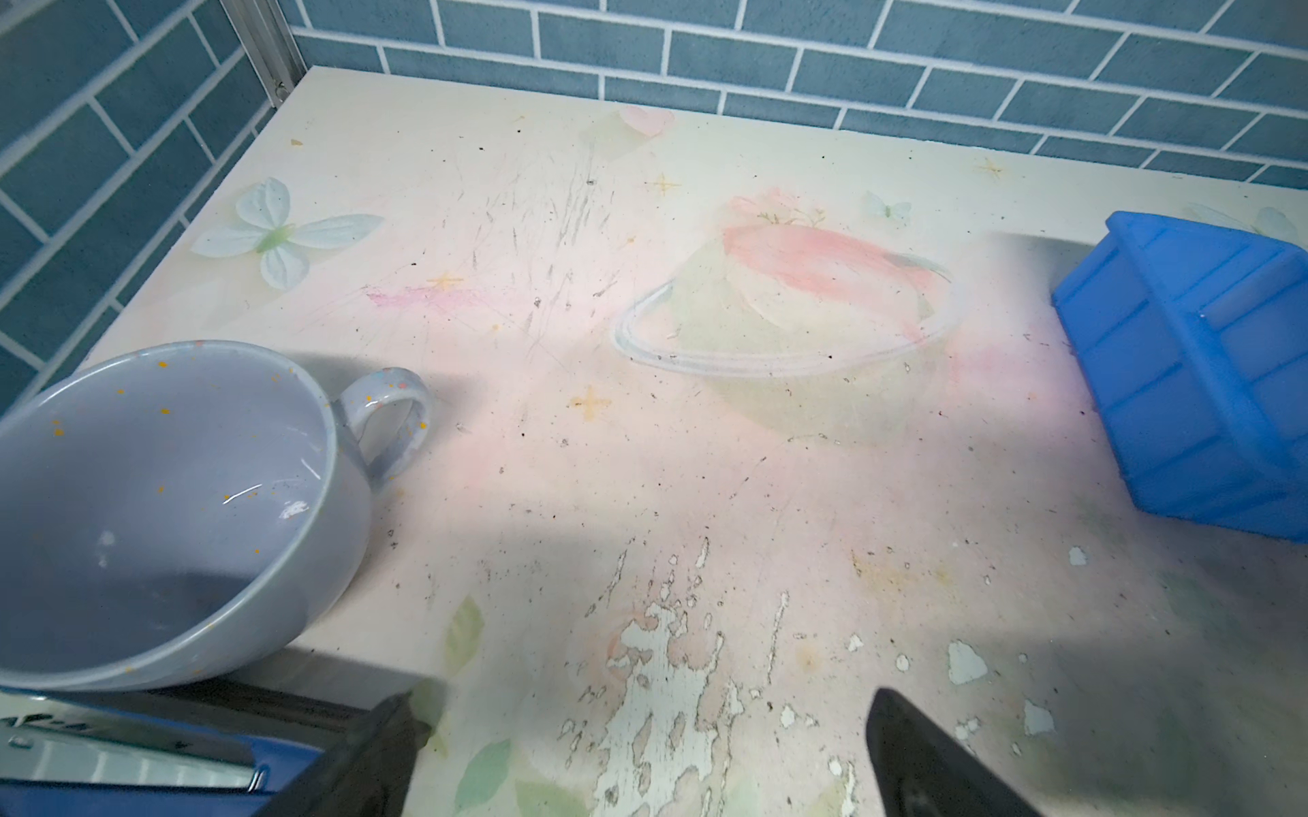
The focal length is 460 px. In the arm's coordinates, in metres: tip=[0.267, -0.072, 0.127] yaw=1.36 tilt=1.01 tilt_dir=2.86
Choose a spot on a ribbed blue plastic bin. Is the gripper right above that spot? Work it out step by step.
Ribbed blue plastic bin: at (1178, 398)
Spot straight below the gripper: (606, 712)
Error right in the image ≈ 0.309 m
Error up in the image ≈ 0.139 m
Image right, in the arm's axes = (cos(yaw), sin(yaw)) = (cos(1.36), sin(1.36)) = (0.209, 0.978)
Image up, in the arm's axes = (-sin(yaw), cos(yaw)) = (-0.978, 0.209)
Move = error right × image right + error up × image up = 0.309 × (0.209, 0.978) + 0.139 × (-0.978, 0.209) = (-0.071, 0.331) m
Goal = tip + move = (0.267, -0.072) + (-0.071, 0.331) = (0.196, 0.259) m
Distance to move = √((-0.071)² + 0.331²) = 0.339 m
Lined up (within 0.02 m)? 0.339 ≥ 0.02, so no
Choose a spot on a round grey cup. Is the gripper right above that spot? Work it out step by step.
Round grey cup: at (188, 481)
Spot straight below the gripper: (606, 712)
Error right in the image ≈ -0.189 m
Error up in the image ≈ 0.083 m
Image right, in the arm's axes = (cos(yaw), sin(yaw)) = (cos(1.36), sin(1.36)) = (0.209, 0.978)
Image up, in the arm's axes = (-sin(yaw), cos(yaw)) = (-0.978, 0.209)
Move = error right × image right + error up × image up = -0.189 × (0.209, 0.978) + 0.083 × (-0.978, 0.209) = (-0.121, -0.167) m
Goal = tip + move = (0.267, -0.072) + (-0.121, -0.167) = (0.146, -0.239) m
Distance to move = √((-0.121)² + (-0.167)²) = 0.206 m
Lined up (within 0.02 m)? 0.206 ≥ 0.02, so no
